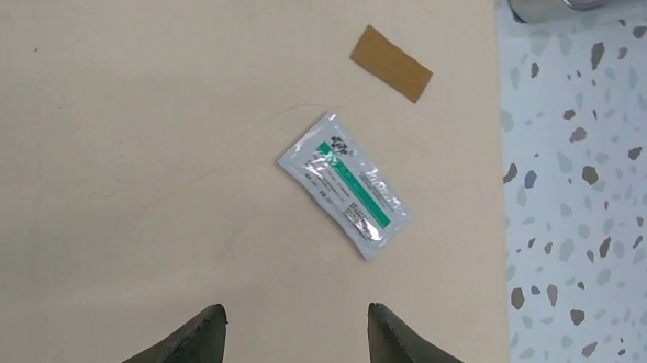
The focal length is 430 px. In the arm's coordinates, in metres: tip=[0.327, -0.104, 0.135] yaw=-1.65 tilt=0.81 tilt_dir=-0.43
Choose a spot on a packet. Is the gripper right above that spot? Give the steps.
Packet: at (344, 183)
Going straight down, the gripper lands at: (236, 261)
Error right in the image ~ 0.069 m
Error up in the image ~ 0.049 m
Image right, in the arm's axes = (cos(yaw), sin(yaw)) = (cos(-1.65), sin(-1.65)) = (-0.079, -0.997)
Image up, in the arm's axes = (-sin(yaw), cos(yaw)) = (0.997, -0.079)
Move = error right * image right + error up * image up = 0.069 * (-0.079, -0.997) + 0.049 * (0.997, -0.079) = (0.043, -0.073) m
Target = tip + move = (0.327, -0.104) + (0.043, -0.073) = (0.370, -0.177) m
Length of the move = sqrt(0.043**2 + (-0.073)**2) = 0.085 m
Lined up (within 0.02 m)? 0.085 >= 0.02, so no
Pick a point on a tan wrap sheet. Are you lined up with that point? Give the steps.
Tan wrap sheet: at (129, 138)
Going straight down, the gripper lands at: (236, 261)
Error right in the image ~ -0.059 m
Error up in the image ~ 0.071 m
Image right, in the arm's axes = (cos(yaw), sin(yaw)) = (cos(-1.65), sin(-1.65)) = (-0.079, -0.997)
Image up, in the arm's axes = (-sin(yaw), cos(yaw)) = (0.997, -0.079)
Move = error right * image right + error up * image up = -0.059 * (-0.079, -0.997) + 0.071 * (0.997, -0.079) = (0.075, 0.053) m
Target = tip + move = (0.327, -0.104) + (0.075, 0.053) = (0.402, -0.051) m
Length of the move = sqrt(0.075**2 + 0.053**2) = 0.092 m
Lined up (within 0.02 m)? 0.092 >= 0.02, so no
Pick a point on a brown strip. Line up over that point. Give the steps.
Brown strip: at (391, 63)
Going straight down, the gripper lands at: (236, 261)
Error right in the image ~ 0.104 m
Error up in the image ~ 0.130 m
Image right, in the arm's axes = (cos(yaw), sin(yaw)) = (cos(-1.65), sin(-1.65)) = (-0.079, -0.997)
Image up, in the arm's axes = (-sin(yaw), cos(yaw)) = (0.997, -0.079)
Move = error right * image right + error up * image up = 0.104 * (-0.079, -0.997) + 0.130 * (0.997, -0.079) = (0.121, -0.114) m
Target = tip + move = (0.327, -0.104) + (0.121, -0.114) = (0.448, -0.218) m
Length of the move = sqrt(0.121**2 + (-0.114)**2) = 0.166 m
Lined up before moving (within 0.02 m)? 0.166 >= 0.02, so no
